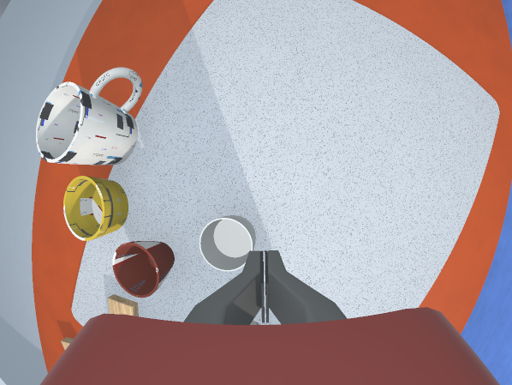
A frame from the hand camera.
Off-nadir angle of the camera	7°
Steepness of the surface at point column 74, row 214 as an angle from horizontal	87°
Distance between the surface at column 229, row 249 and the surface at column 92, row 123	17.6 centimetres
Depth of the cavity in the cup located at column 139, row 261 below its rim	5.1 centimetres
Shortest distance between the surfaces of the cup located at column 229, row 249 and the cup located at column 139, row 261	4.1 centimetres
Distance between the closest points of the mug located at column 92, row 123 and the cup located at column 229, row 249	12.6 centimetres
